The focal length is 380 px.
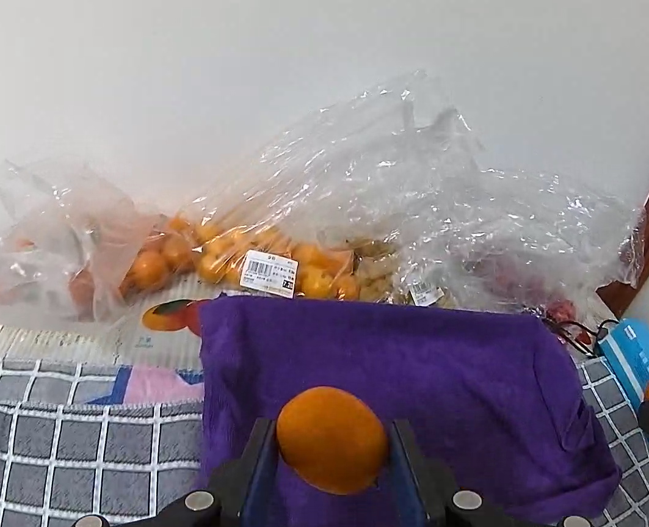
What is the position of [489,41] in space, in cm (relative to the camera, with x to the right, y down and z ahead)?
(18.3, -26.6, 34.8)

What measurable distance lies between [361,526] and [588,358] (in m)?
0.366

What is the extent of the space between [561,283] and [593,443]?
6.97 inches

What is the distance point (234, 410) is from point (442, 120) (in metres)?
0.372

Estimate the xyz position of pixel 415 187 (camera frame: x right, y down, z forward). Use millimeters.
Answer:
(93, -81, 377)

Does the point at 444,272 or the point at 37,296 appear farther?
the point at 444,272

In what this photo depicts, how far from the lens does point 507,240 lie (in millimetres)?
344

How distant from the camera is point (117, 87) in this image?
0.323 metres

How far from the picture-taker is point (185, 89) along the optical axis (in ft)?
1.128

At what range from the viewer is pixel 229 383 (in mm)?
237

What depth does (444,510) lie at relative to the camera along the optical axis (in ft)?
0.204

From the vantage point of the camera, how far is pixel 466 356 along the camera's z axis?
1.147ft

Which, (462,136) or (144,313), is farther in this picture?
(462,136)

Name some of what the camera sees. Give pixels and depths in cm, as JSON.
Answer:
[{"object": "checked cover", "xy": [51, 460], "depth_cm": 19.2}, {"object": "purple towel", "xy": [398, 374], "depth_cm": 31.8}]

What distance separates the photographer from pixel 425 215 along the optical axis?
0.375 m

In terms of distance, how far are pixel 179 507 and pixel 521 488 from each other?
0.289 meters

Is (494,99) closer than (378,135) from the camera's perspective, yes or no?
No

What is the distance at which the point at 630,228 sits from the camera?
16.31 inches
